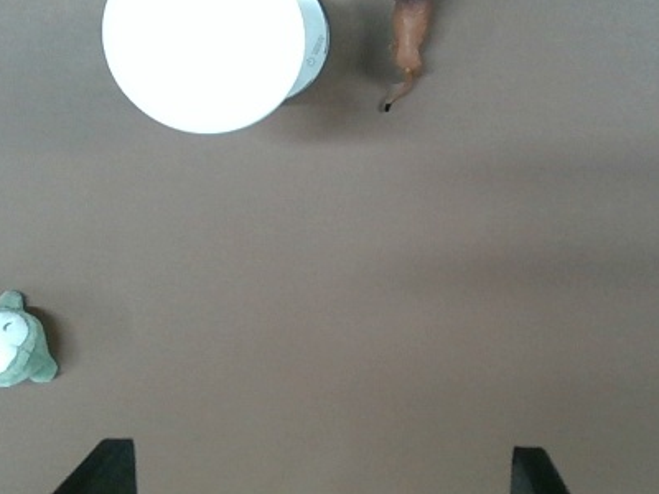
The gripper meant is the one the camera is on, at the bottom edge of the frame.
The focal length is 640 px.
Which way is the lamp seen at <214, 32> from the gripper, left or right?
left
Looking at the wrist camera feed, what's the up/down separation between the lamp seen at <214, 32> and the gripper's pointing line?
up by 165 millimeters
Distance of the lamp seen at <214, 32> from the lens?
369 millimeters
